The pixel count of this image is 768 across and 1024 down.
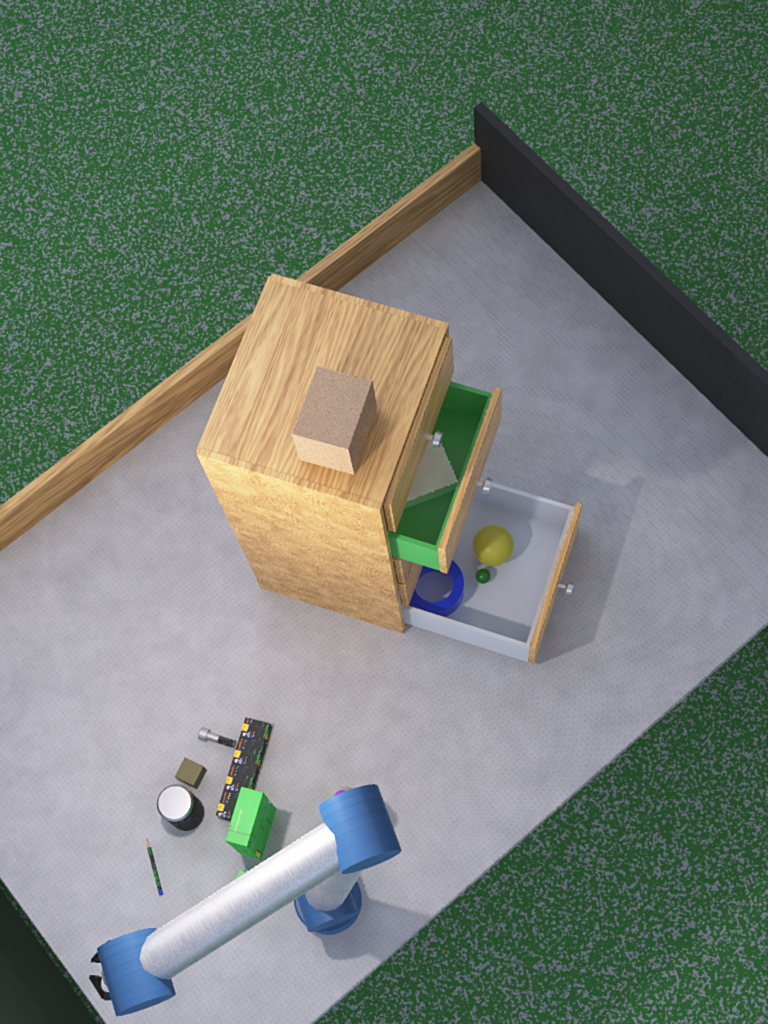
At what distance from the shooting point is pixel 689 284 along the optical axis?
12.751 feet

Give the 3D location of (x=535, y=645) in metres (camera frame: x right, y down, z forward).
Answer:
(0.275, 0.242, 2.762)

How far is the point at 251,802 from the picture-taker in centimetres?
265.2

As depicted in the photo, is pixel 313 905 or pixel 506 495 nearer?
pixel 313 905

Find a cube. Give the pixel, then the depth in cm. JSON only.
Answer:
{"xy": [190, 773], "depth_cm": 281.8}

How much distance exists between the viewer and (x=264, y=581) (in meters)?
2.917

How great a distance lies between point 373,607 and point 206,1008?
30.46 inches

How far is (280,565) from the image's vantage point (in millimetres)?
2767

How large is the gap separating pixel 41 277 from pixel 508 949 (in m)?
2.080

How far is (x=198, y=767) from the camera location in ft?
9.254

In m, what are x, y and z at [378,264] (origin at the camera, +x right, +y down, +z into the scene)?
(-0.012, -0.520, 3.205)

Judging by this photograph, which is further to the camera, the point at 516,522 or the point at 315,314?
the point at 516,522

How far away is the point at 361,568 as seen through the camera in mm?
2604

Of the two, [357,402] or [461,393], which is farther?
[461,393]

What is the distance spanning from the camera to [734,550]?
9.641 ft

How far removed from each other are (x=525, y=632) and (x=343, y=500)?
2.389 feet

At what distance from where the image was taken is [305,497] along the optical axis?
92.31 inches

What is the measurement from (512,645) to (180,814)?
0.673 m
